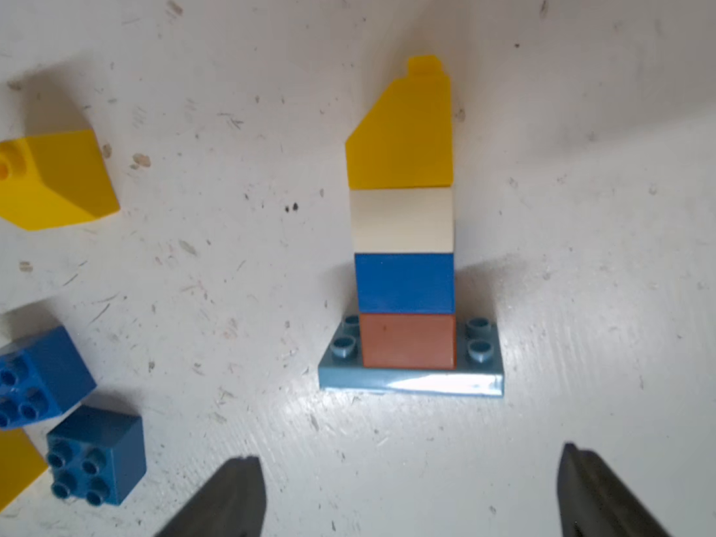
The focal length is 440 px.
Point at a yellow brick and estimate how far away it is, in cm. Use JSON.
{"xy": [38, 179], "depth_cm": 14.7}
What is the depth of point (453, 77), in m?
0.15
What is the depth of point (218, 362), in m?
0.20
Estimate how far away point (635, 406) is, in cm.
18.3
